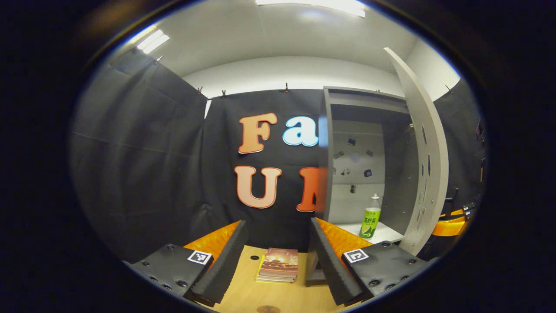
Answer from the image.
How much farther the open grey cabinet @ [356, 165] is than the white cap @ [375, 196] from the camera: 229 mm.
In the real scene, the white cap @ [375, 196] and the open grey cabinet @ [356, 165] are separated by 260 mm, point to point.
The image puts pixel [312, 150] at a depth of 790 mm.
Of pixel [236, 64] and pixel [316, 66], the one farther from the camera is pixel [236, 64].
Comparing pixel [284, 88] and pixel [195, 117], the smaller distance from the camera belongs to pixel [195, 117].
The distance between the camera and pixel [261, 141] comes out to 868 mm.
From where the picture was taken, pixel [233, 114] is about 943 mm away.
